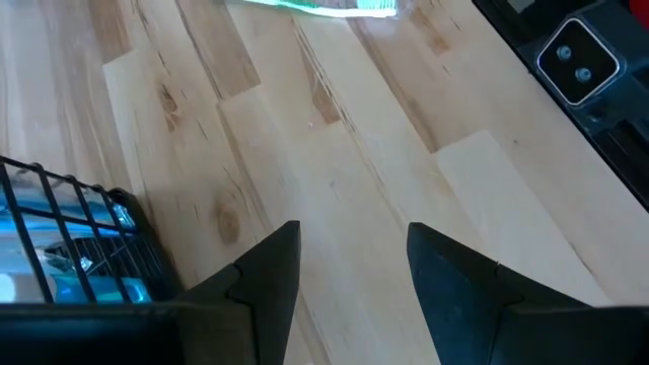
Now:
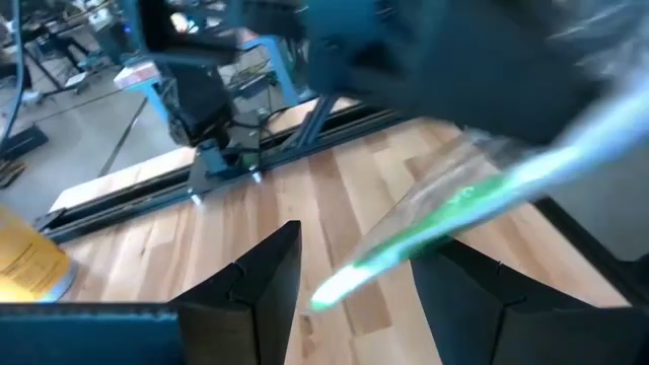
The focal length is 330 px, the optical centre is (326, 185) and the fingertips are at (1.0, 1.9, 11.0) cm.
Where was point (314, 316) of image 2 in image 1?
[175, 89]
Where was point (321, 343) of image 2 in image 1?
[187, 115]
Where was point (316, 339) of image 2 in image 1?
[180, 113]
